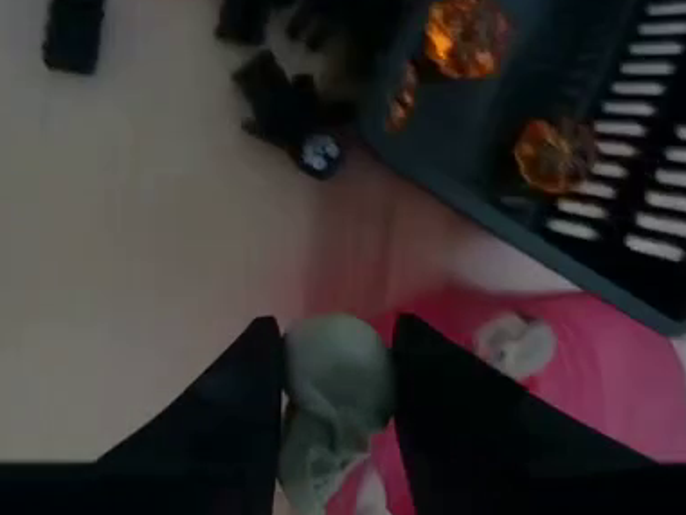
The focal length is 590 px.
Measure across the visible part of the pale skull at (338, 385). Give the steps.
Real span ≈ 3.3 cm
Edge pixels: (332, 495), (342, 314)
Span in the image = √((342 - 332)² + (495 - 314)²) = 181 px
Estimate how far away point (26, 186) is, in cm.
13.4
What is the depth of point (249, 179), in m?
0.154
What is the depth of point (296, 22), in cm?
14.4
